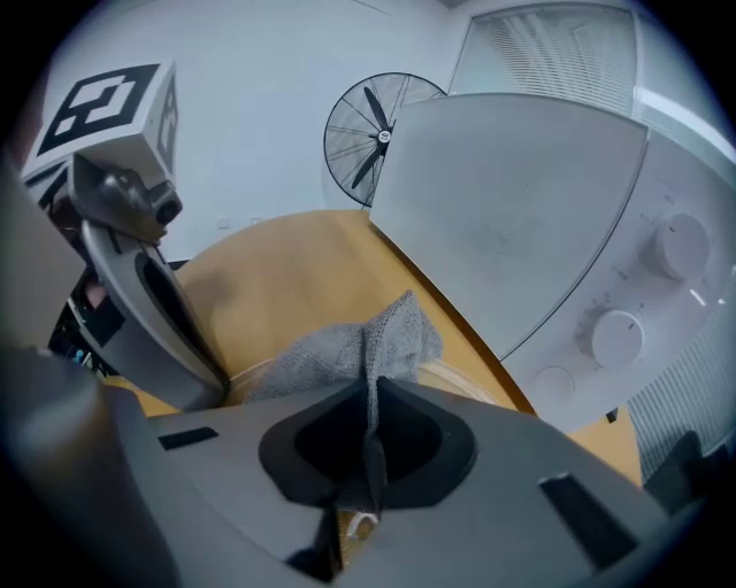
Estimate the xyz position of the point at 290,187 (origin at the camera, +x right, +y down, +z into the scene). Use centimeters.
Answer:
(-54.1, -73.3, 102.5)

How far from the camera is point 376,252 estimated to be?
0.291m

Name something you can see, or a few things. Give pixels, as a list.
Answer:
- plate [466, 388]
- cloth [345, 345]

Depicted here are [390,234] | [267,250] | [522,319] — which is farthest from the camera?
[390,234]

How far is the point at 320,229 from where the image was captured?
31.5cm

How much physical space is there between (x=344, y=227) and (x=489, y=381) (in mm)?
347

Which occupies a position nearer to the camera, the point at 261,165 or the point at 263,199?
the point at 261,165

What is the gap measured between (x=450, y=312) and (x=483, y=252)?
0.088m

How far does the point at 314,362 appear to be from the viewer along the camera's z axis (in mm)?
115

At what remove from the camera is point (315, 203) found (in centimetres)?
115.2

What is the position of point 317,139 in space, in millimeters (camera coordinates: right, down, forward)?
(-325, -987, 865)

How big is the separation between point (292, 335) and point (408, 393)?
103mm

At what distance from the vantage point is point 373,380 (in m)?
0.097

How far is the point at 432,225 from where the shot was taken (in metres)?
0.213

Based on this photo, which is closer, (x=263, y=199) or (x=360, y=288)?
(x=360, y=288)

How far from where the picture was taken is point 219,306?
13.7cm

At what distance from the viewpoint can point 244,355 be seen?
113 millimetres

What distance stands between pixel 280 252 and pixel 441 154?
255 millimetres
